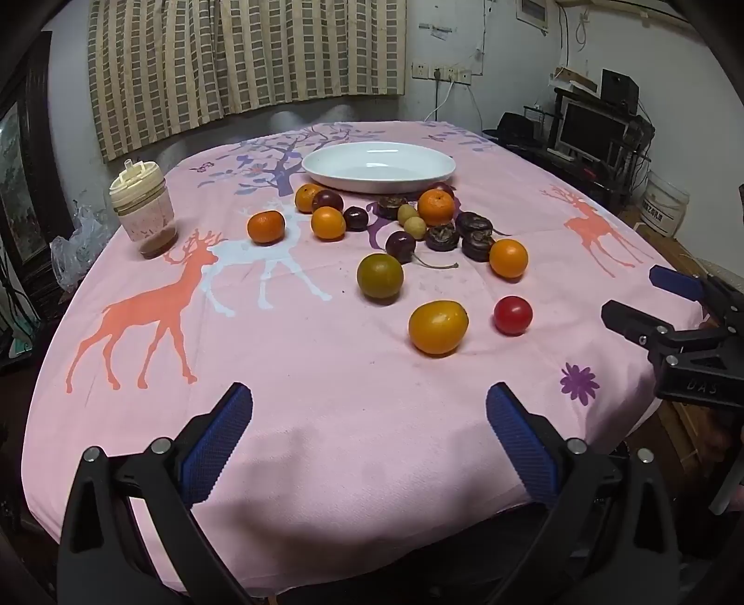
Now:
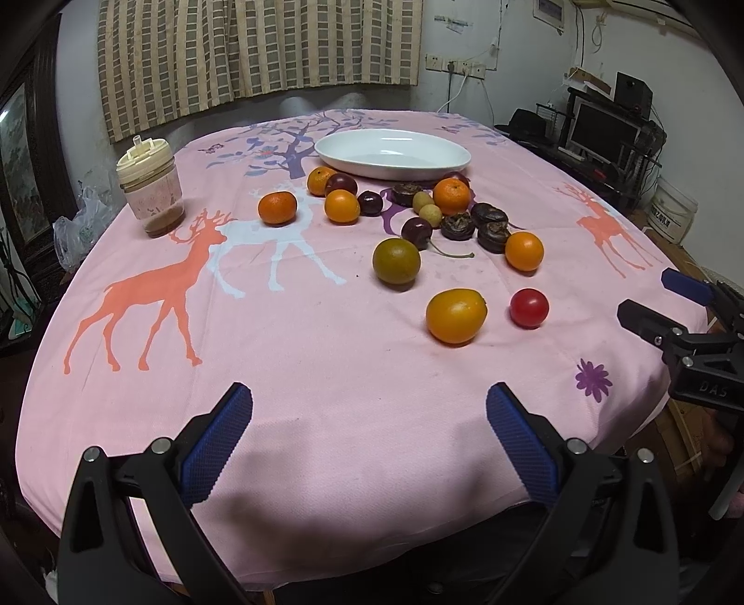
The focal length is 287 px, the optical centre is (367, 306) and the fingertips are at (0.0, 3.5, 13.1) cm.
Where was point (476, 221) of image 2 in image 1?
[461, 230]
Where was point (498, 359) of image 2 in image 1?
[482, 367]
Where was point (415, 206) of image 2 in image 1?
[399, 219]
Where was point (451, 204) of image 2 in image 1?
[434, 215]
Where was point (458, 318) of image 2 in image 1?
[439, 329]
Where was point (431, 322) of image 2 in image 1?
[414, 334]
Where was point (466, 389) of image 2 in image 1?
[450, 398]
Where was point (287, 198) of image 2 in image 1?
[274, 217]
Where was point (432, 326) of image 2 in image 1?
[415, 338]
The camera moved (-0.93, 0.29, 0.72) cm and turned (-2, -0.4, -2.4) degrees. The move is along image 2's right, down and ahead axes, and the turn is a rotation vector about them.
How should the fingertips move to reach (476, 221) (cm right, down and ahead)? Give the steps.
Same point in image 1: (461, 230)
Lens distortion: small
Without the rotation = (461, 230) rotated by (2, 0.4, 2.4) degrees = (468, 223)
Shift in x = 468 - 476 = -8 px, too small to triangulate
Depth ~ 29.4 cm
Right of the camera ~ 12.1 cm
Down from the camera ~ -9.5 cm
From the fingertips = (right, down, depth) - fingertips = (12.1, -9.5, 29.4) - (0.0, 3.5, 13.1) = (12.1, -13.0, 16.3) cm
Between the fingers? no
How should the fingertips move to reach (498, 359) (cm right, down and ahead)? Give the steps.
Same point in image 1: (482, 367)
Lens distortion: too large to triangulate
Depth ~ 17.1 cm
Right of the camera ~ 8.5 cm
Down from the camera ~ 3.4 cm
From the fingertips = (right, down, depth) - fingertips = (8.5, 3.4, 17.1) - (0.0, 3.5, 13.1) = (8.5, -0.1, 4.0) cm
Between the fingers? no
